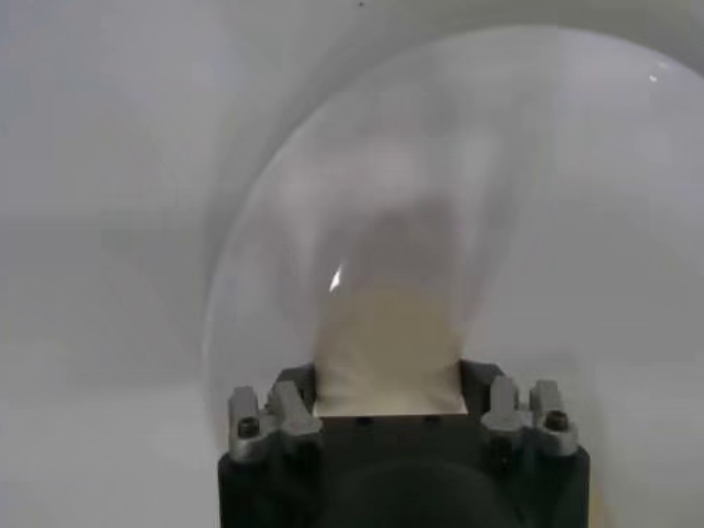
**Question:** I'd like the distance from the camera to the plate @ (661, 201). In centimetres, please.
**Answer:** It's about 23.3cm away.

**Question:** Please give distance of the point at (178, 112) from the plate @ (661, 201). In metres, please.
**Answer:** About 0.250m apart.

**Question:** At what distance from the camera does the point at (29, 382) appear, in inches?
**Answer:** Looks like 9.7in.

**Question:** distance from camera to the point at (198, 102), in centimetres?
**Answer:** The point at (198, 102) sits about 24.4cm away.

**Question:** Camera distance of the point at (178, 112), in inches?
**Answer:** Approximately 9.6in.

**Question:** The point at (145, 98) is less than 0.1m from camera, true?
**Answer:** Nope

